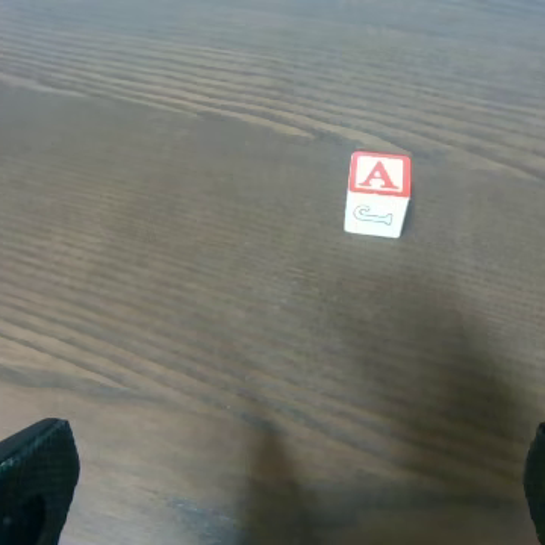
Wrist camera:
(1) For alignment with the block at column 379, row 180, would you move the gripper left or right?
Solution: Right, I think.
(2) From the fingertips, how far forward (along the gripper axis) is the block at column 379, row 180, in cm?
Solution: I'd say 16.5 cm.
